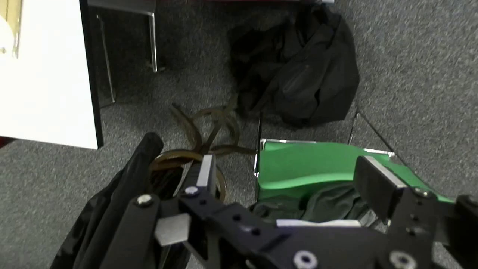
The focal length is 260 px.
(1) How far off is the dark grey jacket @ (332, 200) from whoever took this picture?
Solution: It's roughly 100.4cm from the lens.
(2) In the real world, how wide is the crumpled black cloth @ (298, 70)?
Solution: I'd estimate 53.7cm.
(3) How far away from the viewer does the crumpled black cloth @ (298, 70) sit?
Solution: It's 105.6cm away.
